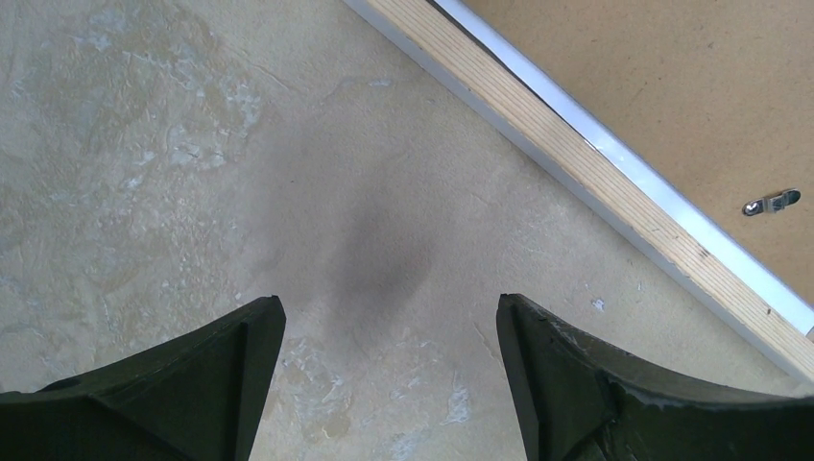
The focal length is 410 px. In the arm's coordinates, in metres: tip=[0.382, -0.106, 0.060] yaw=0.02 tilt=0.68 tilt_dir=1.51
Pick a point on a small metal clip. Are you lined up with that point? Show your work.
Small metal clip: at (771, 202)
Where the gripper would land if lowered straight down: (389, 273)
Error right in the picture ≈ 0.192 m
Error up in the picture ≈ 0.033 m
Picture right, in the arm's axes = (cos(yaw), sin(yaw)) = (cos(0.02), sin(0.02)) = (1.000, 0.020)
Picture up, in the arm's axes = (-sin(yaw), cos(yaw)) = (-0.020, 1.000)
Move = error right × picture right + error up × picture up = 0.192 × (1.000, 0.020) + 0.033 × (-0.020, 1.000) = (0.191, 0.037) m
Goal = tip + move = (0.382, -0.106) + (0.191, 0.037) = (0.573, -0.069) m
Length of the move = √(0.191² + 0.037²) = 0.195 m
Lined up (within 0.02 m)? 0.195 ≥ 0.02, so no
